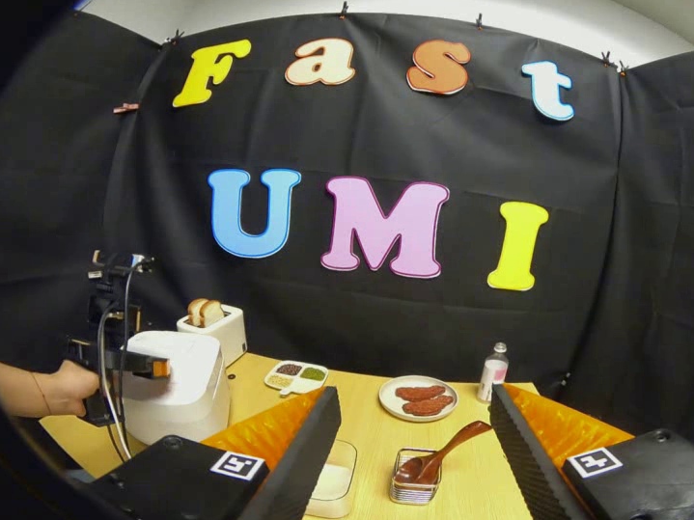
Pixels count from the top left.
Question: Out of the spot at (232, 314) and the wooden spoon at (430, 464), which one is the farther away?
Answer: The spot at (232, 314)

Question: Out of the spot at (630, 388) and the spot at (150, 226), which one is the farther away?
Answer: The spot at (150, 226)

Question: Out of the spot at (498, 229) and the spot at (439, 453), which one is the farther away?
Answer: The spot at (498, 229)

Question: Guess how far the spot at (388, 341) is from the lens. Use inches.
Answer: 36.8 in

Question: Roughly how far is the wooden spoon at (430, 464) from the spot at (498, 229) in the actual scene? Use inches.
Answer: 28.9 in

